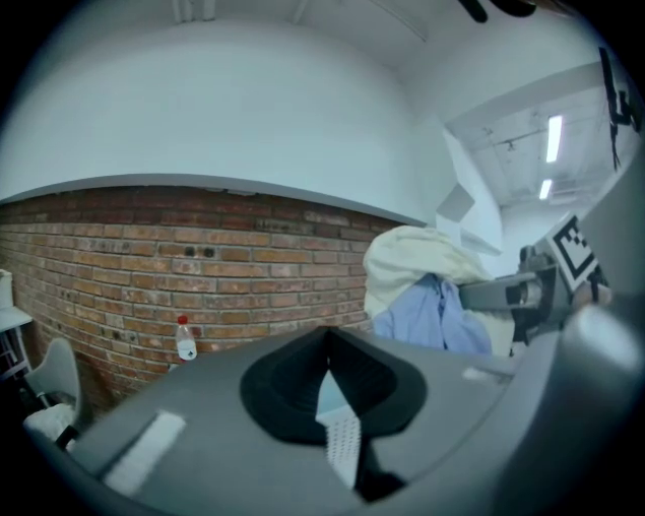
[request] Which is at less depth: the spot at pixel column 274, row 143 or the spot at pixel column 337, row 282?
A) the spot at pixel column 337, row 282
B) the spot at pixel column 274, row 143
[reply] B)
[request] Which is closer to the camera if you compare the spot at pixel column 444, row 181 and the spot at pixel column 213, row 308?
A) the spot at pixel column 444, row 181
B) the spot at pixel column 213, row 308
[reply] B)
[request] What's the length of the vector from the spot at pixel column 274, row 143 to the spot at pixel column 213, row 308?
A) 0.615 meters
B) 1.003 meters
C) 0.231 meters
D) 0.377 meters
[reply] A)
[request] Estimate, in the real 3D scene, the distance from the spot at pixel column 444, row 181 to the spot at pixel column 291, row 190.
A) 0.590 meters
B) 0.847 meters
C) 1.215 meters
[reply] B)
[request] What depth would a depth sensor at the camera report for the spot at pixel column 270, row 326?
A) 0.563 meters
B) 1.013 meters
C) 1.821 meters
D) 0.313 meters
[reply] A)
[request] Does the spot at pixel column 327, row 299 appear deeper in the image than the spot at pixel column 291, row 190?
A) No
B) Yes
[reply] B)
